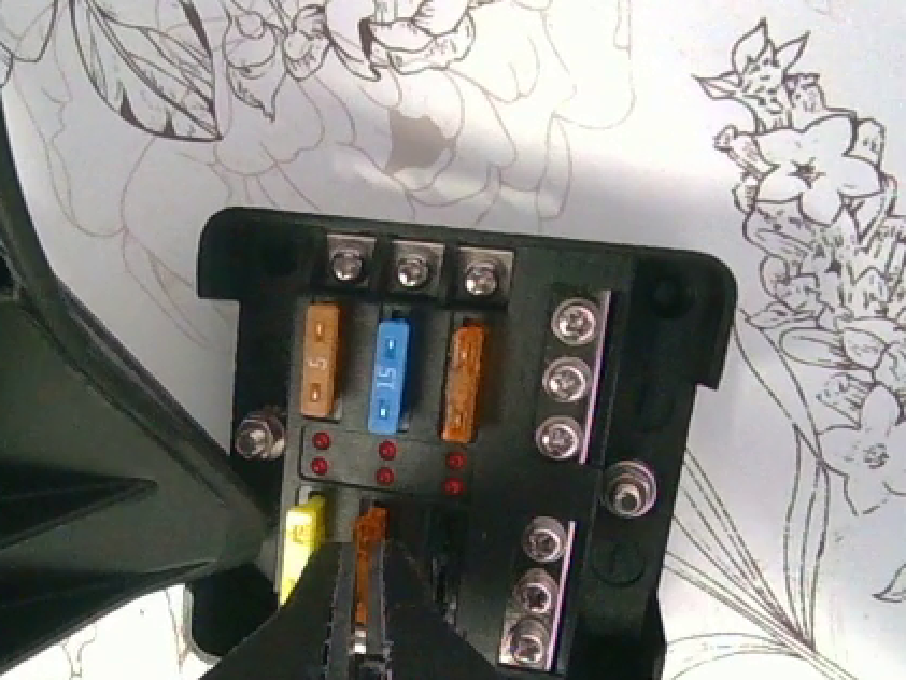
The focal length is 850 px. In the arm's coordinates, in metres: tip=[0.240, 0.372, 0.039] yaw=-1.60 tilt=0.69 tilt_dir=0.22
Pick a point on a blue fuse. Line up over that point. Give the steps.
Blue fuse: pixel (397, 371)
Spot straight below the gripper: (378, 510)
Error right in the image ≈ 0.010 m
Error up in the image ≈ 0.033 m
Image right, in the arm's axes = (cos(yaw), sin(yaw)) = (cos(-1.60), sin(-1.60)) = (-0.029, -1.000)
Image up, in the arm's axes = (-sin(yaw), cos(yaw)) = (1.000, -0.029)
Move = error right × image right + error up × image up = 0.010 × (-0.029, -1.000) + 0.033 × (1.000, -0.029) = (0.033, -0.011) m
New position = tip + move = (0.240, 0.372) + (0.033, -0.011) = (0.273, 0.361) m
Distance to move = √(0.033² + (-0.011)²) = 0.035 m
Lined up to begin with (within 0.02 m)? 0.035 ≥ 0.02, so no
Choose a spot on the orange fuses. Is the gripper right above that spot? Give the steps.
Orange fuses: pixel (321, 360)
Spot straight below the gripper: (378, 510)
Error right in the image ≈ -0.004 m
Error up in the image ≈ 0.035 m
Image right, in the arm's axes = (cos(yaw), sin(yaw)) = (cos(-1.60), sin(-1.60)) = (-0.029, -1.000)
Image up, in the arm's axes = (-sin(yaw), cos(yaw)) = (1.000, -0.029)
Move = error right × image right + error up × image up = -0.004 × (-0.029, -1.000) + 0.035 × (1.000, -0.029) = (0.035, 0.003) m
New position = tip + move = (0.240, 0.372) + (0.035, 0.003) = (0.275, 0.375) m
Distance to move = √(0.035² + 0.003²) = 0.035 m
Lined up (within 0.02 m)? 0.035 ≥ 0.02, so no
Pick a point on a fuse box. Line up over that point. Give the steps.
Fuse box: pixel (655, 328)
Spot straight below the gripper: (378, 510)
Error right in the image ≈ 0.053 m
Error up in the image ≈ 0.041 m
Image right, in the arm's axes = (cos(yaw), sin(yaw)) = (cos(-1.60), sin(-1.60)) = (-0.029, -1.000)
Image up, in the arm's axes = (-sin(yaw), cos(yaw)) = (1.000, -0.029)
Move = error right × image right + error up × image up = 0.053 × (-0.029, -1.000) + 0.041 × (1.000, -0.029) = (0.039, -0.054) m
New position = tip + move = (0.240, 0.372) + (0.039, -0.054) = (0.279, 0.318) m
Distance to move = √(0.039² + (-0.054)²) = 0.067 m
Lined up to begin with (within 0.02 m)? 0.067 ≥ 0.02, so no
